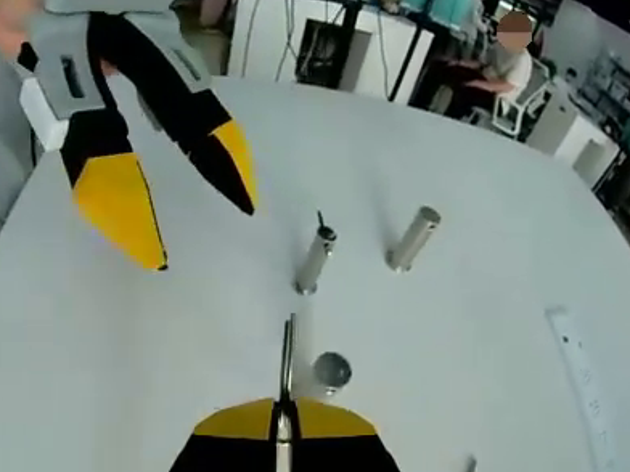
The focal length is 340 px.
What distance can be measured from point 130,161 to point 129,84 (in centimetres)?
42.6

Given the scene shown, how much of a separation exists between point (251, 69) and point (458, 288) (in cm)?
184.6

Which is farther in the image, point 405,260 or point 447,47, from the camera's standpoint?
point 447,47

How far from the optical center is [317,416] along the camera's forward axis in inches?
3.74

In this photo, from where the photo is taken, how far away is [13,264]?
0.639 feet

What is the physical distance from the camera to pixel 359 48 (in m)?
1.918

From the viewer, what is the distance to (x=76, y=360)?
17.1 cm

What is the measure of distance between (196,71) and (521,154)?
2.408 feet

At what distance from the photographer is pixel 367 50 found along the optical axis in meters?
1.847

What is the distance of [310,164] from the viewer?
0.382 metres

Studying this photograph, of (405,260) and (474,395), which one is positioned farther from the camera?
(405,260)

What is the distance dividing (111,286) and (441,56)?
2740 millimetres

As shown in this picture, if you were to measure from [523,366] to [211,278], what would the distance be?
0.978 feet

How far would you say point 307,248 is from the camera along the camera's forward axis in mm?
294

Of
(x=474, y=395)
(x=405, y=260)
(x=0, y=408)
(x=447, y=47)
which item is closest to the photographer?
(x=0, y=408)

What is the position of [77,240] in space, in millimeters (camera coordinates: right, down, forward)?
(-193, 2, 231)

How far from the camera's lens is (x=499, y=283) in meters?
0.337

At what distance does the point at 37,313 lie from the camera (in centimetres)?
17.9

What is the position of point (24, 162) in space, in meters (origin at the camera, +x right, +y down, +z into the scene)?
(-0.302, -0.083, 0.258)

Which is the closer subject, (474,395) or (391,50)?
(474,395)

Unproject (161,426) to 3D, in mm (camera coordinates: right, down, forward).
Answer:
(-88, 114, 165)

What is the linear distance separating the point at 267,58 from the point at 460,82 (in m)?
1.349

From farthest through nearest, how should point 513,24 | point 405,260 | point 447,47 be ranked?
1. point 447,47
2. point 513,24
3. point 405,260
